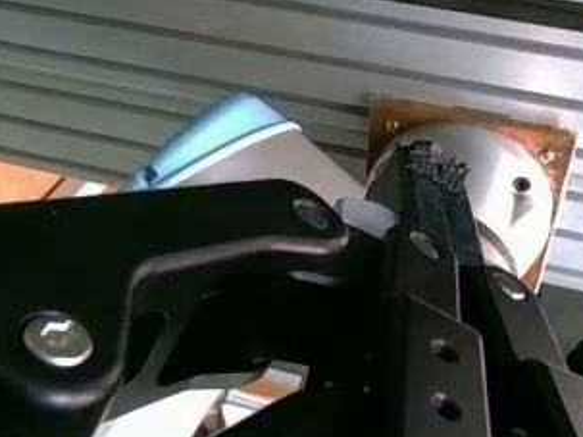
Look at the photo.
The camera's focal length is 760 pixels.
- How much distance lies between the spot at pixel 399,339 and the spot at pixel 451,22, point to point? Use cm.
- 48.0 centimetres
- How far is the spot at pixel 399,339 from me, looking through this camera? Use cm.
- 9.1 centimetres
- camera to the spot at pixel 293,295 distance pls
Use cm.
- 10.9 centimetres
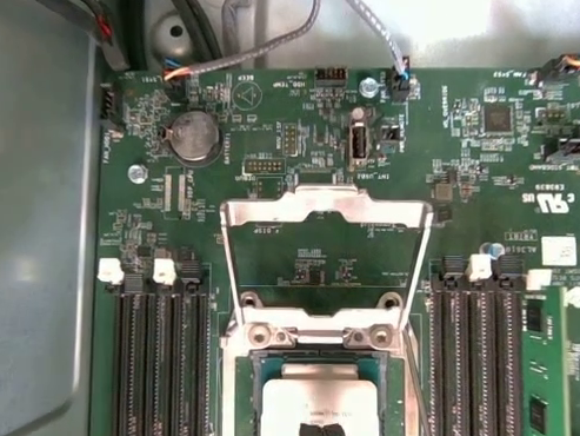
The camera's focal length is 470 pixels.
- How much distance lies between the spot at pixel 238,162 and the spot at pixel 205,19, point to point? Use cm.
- 7.4 centimetres
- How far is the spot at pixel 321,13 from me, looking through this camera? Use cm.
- 21.6 centimetres
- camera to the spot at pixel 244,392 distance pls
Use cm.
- 17.7 centimetres
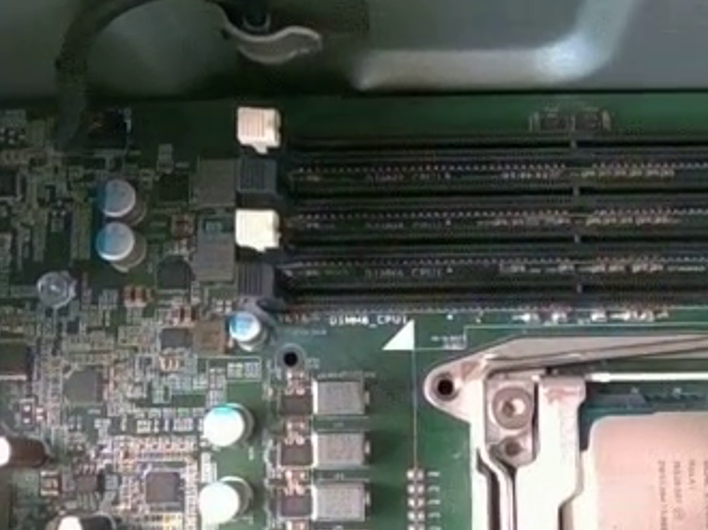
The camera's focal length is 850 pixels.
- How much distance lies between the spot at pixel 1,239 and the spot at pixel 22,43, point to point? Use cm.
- 4.2 centimetres
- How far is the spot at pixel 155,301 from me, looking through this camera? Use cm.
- 18.3 centimetres
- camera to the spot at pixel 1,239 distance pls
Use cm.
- 19.0 centimetres
